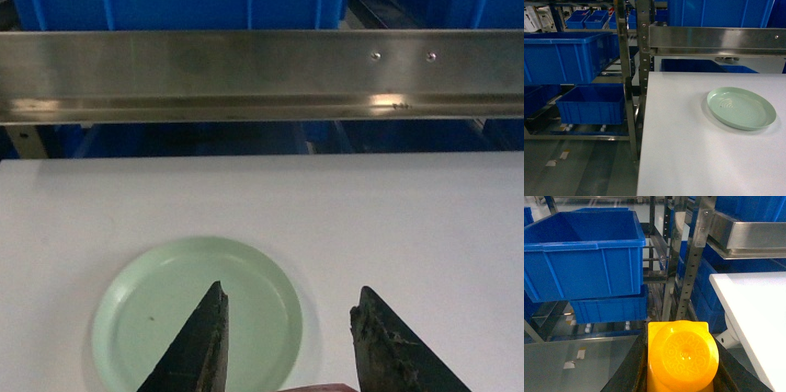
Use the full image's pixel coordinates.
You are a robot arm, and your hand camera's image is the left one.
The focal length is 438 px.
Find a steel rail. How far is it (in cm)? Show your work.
Pixel: (264, 69)
Opposite edges: (259, 31), (259, 121)
Apparent span = 121 − 31 = 90 px
Actual span ≈ 9.2 cm
Distance from the camera = focal length × actual span ÷ apparent span = 438 × 9.2 ÷ 90 = 44.8 cm
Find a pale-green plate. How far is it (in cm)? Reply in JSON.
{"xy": [155, 321], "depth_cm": 39.7}
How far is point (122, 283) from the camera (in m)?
0.41
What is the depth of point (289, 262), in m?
0.46
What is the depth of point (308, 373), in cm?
36.4
